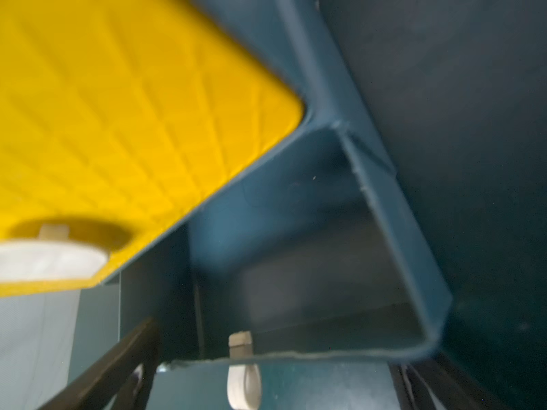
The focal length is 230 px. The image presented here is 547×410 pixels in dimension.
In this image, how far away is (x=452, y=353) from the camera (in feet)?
0.32

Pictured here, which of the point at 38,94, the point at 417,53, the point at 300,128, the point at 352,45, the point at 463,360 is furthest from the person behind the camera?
the point at 352,45

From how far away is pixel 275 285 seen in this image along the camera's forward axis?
0.16m

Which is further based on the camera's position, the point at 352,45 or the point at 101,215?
the point at 352,45

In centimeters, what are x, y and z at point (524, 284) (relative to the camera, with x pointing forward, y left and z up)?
(8.9, -9.3, -2.8)

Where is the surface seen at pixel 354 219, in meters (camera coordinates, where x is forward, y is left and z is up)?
(0.131, -0.045, -0.008)

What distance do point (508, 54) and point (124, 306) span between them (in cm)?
24.1

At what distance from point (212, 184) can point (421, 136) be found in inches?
4.17

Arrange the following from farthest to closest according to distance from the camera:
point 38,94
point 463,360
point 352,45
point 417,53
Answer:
1. point 352,45
2. point 417,53
3. point 463,360
4. point 38,94

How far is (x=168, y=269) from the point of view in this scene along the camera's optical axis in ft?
0.61

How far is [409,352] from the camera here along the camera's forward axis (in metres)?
0.07

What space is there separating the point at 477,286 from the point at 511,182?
0.04 m

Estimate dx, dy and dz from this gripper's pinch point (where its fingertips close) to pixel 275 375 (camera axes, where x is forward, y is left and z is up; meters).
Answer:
(0.055, -0.004, -0.054)

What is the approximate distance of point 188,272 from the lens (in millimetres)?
200

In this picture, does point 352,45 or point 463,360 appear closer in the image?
point 463,360

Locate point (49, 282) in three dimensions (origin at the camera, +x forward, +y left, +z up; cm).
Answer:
(9.9, 10.0, -3.2)

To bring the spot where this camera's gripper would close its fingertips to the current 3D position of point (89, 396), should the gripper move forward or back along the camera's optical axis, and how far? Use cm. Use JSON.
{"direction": "back", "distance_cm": 2.9}

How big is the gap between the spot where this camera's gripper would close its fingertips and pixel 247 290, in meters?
0.08

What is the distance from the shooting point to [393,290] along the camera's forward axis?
0.11 m

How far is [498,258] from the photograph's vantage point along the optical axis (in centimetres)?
9.4

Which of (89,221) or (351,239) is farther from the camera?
(351,239)

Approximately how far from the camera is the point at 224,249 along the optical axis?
19.0 cm

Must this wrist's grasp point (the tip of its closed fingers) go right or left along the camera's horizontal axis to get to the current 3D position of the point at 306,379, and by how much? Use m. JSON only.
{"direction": "right", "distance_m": 0.022}

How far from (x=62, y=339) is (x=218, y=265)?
1.851ft

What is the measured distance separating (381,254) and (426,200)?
0.03 meters

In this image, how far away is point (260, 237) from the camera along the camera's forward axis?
169mm

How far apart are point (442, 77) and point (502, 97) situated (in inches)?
1.02
